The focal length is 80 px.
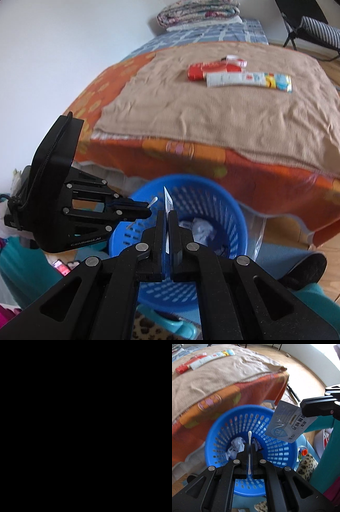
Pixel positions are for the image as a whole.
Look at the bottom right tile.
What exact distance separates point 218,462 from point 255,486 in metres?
0.133

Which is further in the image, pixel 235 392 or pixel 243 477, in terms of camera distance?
pixel 235 392

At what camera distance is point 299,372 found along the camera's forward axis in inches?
42.14

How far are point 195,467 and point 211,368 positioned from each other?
0.490 metres

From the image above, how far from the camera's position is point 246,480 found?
0.240 m

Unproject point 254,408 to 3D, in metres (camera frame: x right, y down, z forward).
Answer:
(-0.005, -0.056, 0.225)

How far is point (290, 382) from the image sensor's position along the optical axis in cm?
80.7

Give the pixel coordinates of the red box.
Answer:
(182, 368)

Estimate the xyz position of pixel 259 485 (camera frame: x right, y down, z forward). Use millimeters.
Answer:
(15, 175, 197)

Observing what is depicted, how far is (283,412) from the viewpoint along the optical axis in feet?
0.336

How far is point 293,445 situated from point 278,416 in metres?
0.154

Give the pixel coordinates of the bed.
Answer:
[184,386]

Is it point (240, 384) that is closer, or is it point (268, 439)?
point (240, 384)

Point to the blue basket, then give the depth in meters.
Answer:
(274, 447), 0.325 meters

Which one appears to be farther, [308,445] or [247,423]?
[308,445]

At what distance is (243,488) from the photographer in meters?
0.171

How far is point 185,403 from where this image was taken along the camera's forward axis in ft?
0.397

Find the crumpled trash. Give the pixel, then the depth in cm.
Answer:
[235,446], 36.1 cm

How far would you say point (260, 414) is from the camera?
0.813ft

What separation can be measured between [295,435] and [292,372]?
135.8 cm

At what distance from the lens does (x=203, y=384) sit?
146 millimetres
